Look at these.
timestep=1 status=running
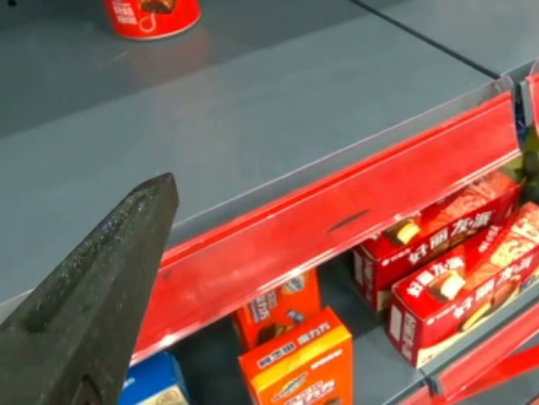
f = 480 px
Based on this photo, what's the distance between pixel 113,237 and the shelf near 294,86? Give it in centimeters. ~21.3 centimetres.
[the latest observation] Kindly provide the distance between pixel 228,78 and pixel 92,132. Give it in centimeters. ~8.7 centimetres.
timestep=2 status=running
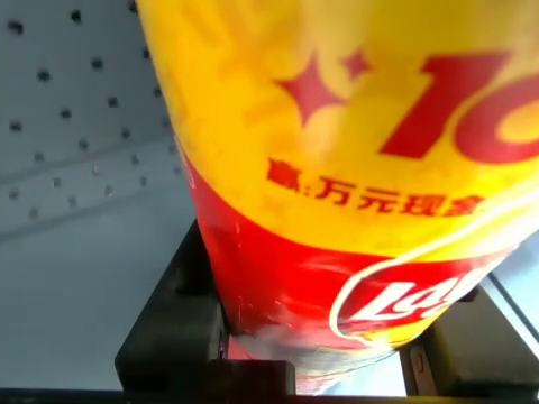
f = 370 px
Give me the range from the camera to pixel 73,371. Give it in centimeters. ~19.9 centimetres.
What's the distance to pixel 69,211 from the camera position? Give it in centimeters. ~21.9 centimetres.
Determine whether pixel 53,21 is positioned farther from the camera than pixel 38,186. No.
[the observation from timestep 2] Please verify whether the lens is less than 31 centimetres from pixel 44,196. Yes.
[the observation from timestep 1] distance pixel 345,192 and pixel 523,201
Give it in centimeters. ~53.2 centimetres.
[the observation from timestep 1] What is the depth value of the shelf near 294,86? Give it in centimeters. ~29.5 centimetres.
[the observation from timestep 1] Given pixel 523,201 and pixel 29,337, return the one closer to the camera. Pixel 29,337.
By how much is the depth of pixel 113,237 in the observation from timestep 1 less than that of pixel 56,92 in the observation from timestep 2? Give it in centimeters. 6.2 centimetres.
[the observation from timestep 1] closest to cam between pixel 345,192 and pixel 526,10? Pixel 345,192.
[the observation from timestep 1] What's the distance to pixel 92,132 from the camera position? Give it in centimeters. ~28.9 centimetres.
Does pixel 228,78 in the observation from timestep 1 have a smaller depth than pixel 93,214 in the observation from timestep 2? No.
